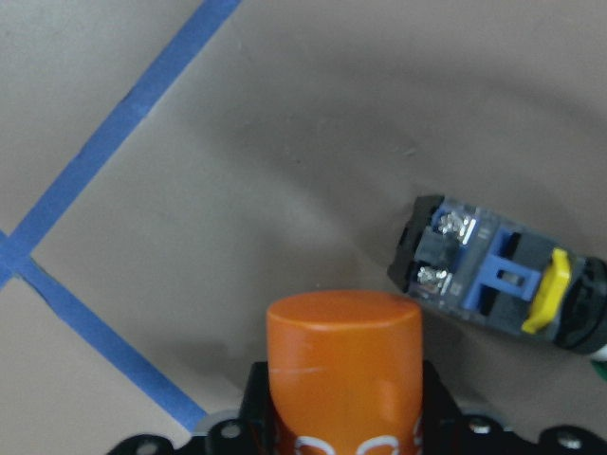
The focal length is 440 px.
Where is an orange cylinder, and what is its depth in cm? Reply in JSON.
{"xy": [344, 348], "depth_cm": 11.4}
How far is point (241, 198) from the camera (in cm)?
15.6
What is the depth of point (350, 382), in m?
0.11
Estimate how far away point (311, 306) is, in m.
0.14
